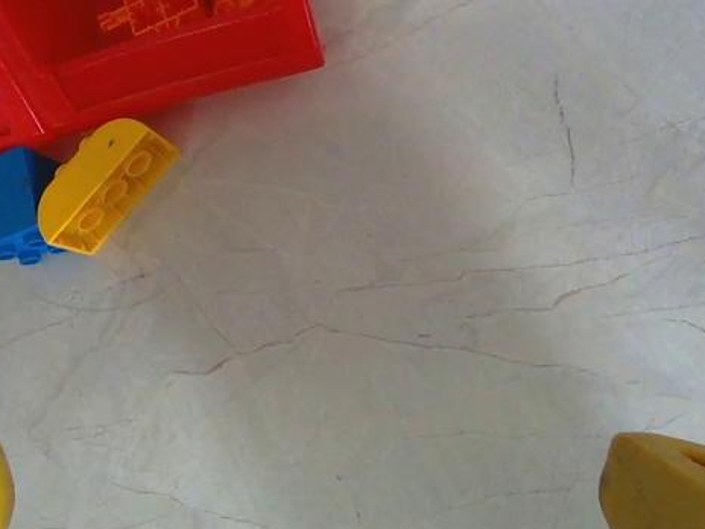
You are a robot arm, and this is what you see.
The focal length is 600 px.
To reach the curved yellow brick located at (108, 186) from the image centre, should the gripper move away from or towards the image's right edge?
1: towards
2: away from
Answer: 2
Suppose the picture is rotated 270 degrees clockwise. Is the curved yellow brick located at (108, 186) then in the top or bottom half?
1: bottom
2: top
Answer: 1
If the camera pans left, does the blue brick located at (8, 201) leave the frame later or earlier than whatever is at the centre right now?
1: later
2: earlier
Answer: 1
